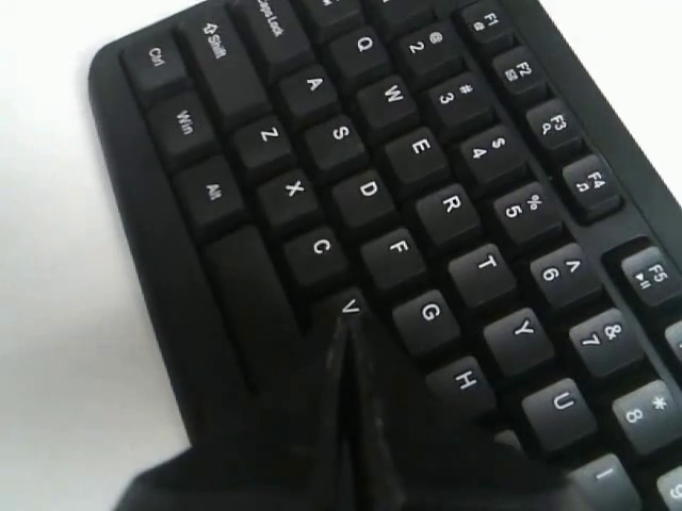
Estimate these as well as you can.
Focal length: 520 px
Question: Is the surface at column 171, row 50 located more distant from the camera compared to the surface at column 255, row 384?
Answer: Yes

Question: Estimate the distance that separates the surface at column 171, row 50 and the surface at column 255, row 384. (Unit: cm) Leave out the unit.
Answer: 10.6

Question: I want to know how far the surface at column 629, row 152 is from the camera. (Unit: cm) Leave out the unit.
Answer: 14.9

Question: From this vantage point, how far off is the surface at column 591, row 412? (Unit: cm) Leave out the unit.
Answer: 13.0

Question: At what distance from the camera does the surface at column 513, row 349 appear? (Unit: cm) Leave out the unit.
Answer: 13.4

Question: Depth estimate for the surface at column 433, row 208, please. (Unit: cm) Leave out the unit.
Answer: 14.6

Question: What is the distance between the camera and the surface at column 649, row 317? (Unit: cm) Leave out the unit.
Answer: 13.4

